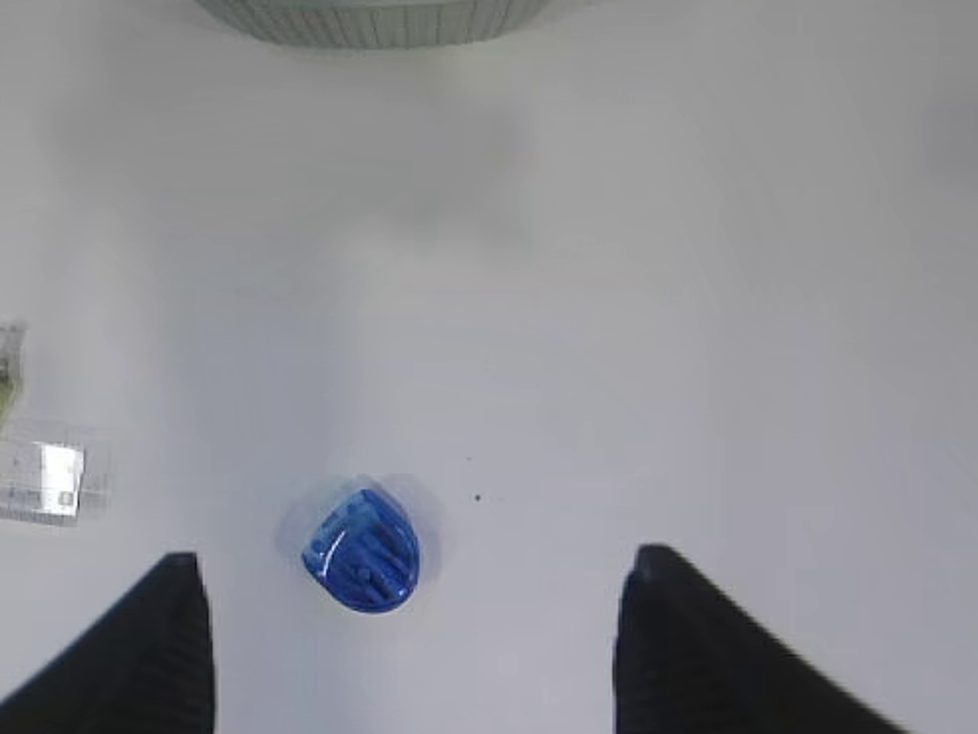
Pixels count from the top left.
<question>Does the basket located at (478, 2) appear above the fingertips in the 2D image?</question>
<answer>Yes.</answer>
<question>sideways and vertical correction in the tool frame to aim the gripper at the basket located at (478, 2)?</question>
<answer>Move the gripper 0.03 m to the right and 0.05 m up.</answer>
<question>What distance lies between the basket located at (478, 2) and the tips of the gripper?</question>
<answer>Estimated at 0.22 m.</answer>
